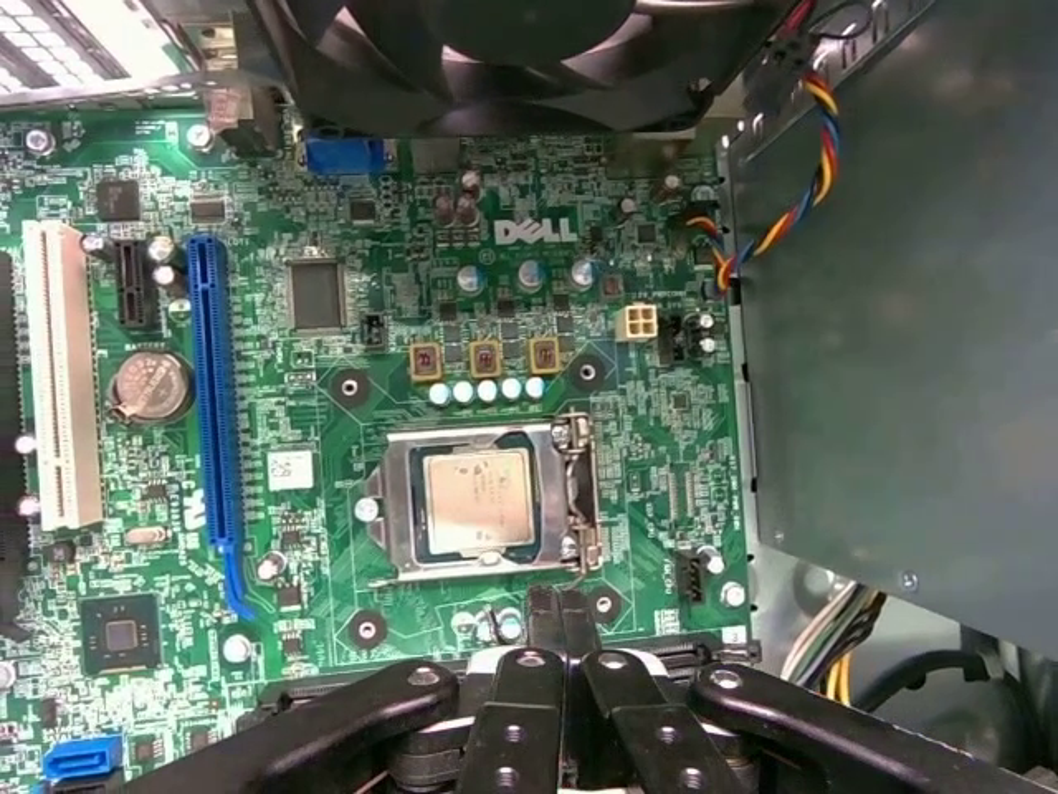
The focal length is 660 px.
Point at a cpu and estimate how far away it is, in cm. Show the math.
Location: (476, 505)
Edge pixels: (425, 506), (532, 498)
Span in pixels = √((532 − 425)² + (506 − 498)²) = 107 px
Actual span ≈ 3.3 cm
Distance from the camera = focal length × actual span / span in pixels = 660 × 3.3 / 107 = 20.4 cm
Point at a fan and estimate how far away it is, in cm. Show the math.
Location: (496, 52)
Edge pixels: (281, 68), (739, 68)
Span in pixels = 739 − 281 = 458 px
Actual span ≈ 9.2 cm
Distance from the camera = focal length × actual span / span in pixels = 660 × 9.2 / 458 = 13.3 cm
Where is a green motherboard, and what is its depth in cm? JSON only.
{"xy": [548, 315], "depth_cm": 21.2}
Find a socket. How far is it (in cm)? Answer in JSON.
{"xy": [571, 505], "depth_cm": 20.9}
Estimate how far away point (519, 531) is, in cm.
20.3
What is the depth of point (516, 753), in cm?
8.1
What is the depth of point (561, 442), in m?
0.210
